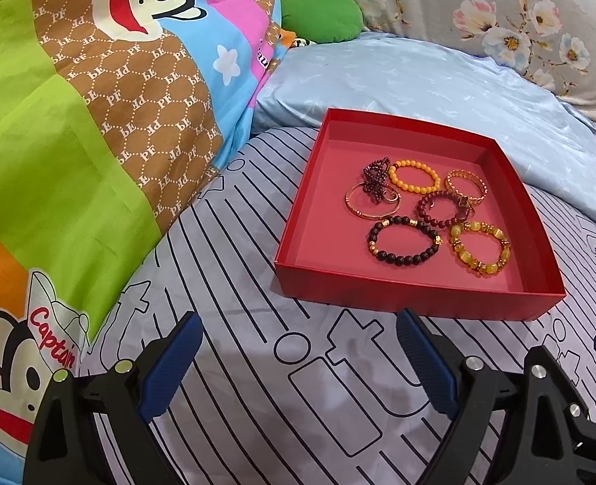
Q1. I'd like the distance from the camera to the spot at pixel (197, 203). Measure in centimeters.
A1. 27.6 cm

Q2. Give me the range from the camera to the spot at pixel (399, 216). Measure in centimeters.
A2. 23.5 cm

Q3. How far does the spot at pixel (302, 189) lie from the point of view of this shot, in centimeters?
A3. 21.2 cm

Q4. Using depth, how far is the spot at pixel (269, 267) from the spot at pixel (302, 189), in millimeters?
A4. 71 mm

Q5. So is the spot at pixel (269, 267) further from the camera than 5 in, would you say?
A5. yes

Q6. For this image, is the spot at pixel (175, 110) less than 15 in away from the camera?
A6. yes

